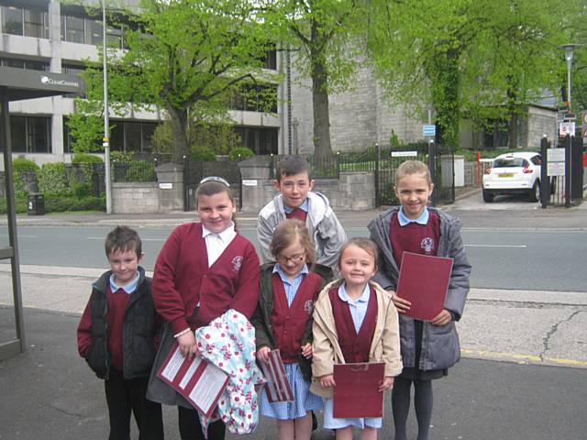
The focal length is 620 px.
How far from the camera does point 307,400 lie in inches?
133

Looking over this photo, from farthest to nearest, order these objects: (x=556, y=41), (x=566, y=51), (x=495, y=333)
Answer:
(x=556, y=41) > (x=566, y=51) > (x=495, y=333)

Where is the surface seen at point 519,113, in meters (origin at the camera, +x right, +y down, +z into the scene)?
(12.43, -5.87, 34.00)

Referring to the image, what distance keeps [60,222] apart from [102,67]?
10.1 meters

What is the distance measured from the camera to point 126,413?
3578 mm

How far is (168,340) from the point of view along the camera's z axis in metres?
3.35

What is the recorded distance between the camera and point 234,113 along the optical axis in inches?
2030

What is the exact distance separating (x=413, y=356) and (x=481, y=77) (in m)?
30.3

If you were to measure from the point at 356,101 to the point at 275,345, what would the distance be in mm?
43916

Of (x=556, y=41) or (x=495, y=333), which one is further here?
(x=556, y=41)

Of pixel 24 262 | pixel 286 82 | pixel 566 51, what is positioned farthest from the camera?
pixel 286 82

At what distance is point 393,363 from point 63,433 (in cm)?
225

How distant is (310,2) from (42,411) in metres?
20.4

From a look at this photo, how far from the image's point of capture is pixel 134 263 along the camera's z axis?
345cm

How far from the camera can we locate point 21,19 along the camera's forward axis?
41344mm

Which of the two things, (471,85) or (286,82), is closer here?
(471,85)

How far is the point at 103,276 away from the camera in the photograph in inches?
140

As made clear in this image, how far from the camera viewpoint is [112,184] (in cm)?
2792

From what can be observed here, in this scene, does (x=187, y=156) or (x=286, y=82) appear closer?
(x=187, y=156)

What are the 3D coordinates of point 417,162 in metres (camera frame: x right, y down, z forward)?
(0.71, -0.33, 3.52)

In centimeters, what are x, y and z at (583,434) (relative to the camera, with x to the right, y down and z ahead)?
(174, 129, 370)

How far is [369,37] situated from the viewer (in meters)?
24.5

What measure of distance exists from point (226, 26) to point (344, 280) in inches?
917
